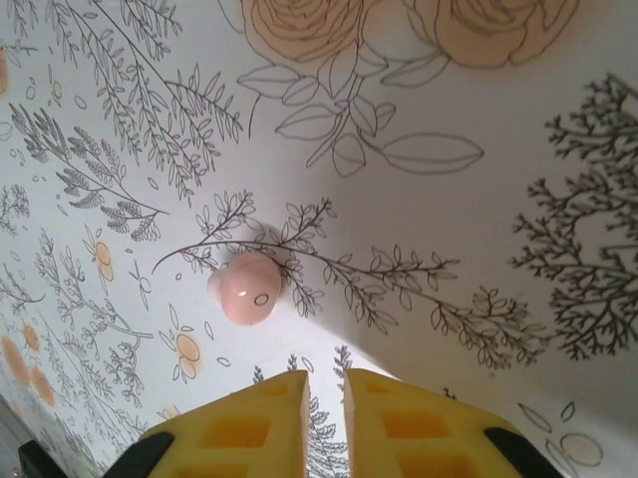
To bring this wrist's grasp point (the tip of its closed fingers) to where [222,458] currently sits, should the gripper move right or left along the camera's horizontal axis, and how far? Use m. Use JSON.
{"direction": "left", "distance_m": 0.016}

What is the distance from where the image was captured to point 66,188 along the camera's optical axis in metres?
0.170

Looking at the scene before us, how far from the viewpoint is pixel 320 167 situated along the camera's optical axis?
9.6 cm

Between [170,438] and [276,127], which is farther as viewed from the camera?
[276,127]

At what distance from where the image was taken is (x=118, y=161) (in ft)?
0.467

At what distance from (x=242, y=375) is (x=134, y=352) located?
0.229ft

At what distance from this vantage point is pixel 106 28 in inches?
4.96

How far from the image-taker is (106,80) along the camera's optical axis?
13.4 centimetres

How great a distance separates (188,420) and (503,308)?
6.5cm

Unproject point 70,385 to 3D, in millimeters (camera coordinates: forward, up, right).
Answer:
(233, -89, -152)

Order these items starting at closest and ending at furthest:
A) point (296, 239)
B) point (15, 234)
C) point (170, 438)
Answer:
point (170, 438)
point (296, 239)
point (15, 234)

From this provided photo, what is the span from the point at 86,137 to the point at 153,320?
0.076 metres

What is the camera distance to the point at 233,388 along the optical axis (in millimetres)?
140

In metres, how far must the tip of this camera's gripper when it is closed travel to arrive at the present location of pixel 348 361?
0.015

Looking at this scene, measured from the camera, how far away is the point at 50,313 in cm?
21.9

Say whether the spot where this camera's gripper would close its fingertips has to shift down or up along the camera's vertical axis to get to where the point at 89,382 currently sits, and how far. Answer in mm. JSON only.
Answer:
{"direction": "down", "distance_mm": 45}

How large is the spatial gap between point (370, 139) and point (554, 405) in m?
0.068

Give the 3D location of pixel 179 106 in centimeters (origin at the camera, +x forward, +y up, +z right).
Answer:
(11.7, 4.0, -4.3)

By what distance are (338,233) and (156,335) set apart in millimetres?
104

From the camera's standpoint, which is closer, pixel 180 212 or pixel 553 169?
pixel 553 169

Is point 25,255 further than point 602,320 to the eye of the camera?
Yes

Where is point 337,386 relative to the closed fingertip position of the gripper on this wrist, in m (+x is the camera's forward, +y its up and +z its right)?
(0.018, -0.007, 0.003)

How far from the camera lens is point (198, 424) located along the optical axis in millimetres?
66

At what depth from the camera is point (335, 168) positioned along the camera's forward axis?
9.3cm

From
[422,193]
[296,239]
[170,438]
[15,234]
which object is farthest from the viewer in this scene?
[15,234]

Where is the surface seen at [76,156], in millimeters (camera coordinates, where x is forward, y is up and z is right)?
(158, 34, -101)

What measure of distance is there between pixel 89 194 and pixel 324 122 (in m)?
0.119
